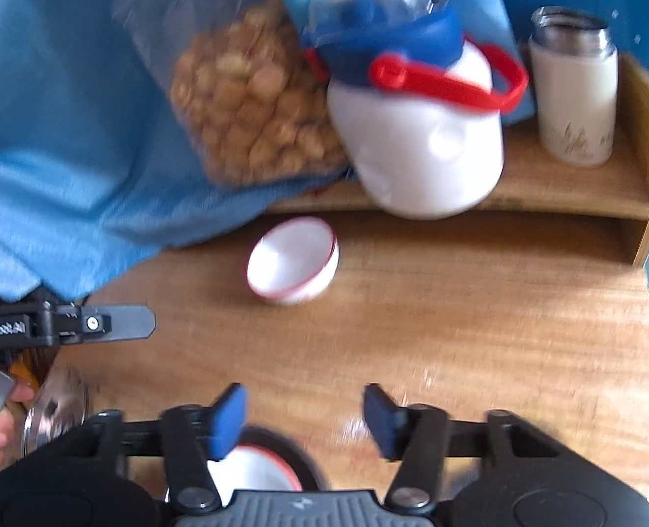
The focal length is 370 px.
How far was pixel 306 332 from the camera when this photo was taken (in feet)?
1.039

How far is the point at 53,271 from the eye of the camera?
1.516ft

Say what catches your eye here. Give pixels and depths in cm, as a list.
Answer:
- white red-rimmed plate (259,470): 19.6 cm
- white flask (575,93): 18.8 cm
- blue lid (397,47): 16.7 cm
- raised wooden shelf (594,192): 20.7 cm
- shiny metal lid (53,420): 35.0 cm
- dark metal plate (304,463): 18.8 cm

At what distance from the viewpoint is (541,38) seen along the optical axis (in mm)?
183

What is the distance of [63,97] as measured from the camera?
0.311m

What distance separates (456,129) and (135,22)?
31.8cm

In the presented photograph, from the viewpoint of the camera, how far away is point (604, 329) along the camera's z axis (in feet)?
0.693

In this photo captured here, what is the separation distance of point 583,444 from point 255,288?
0.966 ft

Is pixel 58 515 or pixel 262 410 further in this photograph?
pixel 262 410

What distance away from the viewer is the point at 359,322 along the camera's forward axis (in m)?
0.304

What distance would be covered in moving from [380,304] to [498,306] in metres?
0.099

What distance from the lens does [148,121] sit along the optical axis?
414 mm

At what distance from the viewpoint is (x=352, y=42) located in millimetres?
176

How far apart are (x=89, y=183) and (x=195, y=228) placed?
0.214 m

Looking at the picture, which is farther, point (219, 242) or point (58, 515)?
point (219, 242)

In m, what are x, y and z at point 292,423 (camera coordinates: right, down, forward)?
(-0.024, 0.124, 0.264)

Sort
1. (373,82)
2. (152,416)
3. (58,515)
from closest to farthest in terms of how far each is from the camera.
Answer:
1. (58,515)
2. (373,82)
3. (152,416)

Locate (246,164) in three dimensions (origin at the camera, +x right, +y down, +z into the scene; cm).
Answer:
(-7.0, -9.2, 32.4)
